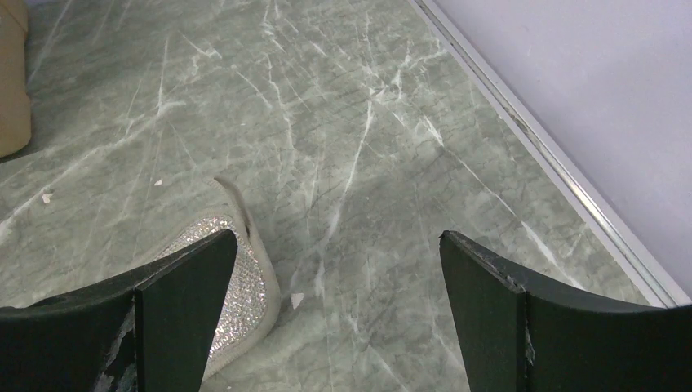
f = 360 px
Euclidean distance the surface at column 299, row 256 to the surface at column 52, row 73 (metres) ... 0.287
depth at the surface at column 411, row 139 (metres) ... 0.272
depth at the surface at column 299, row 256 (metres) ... 0.224
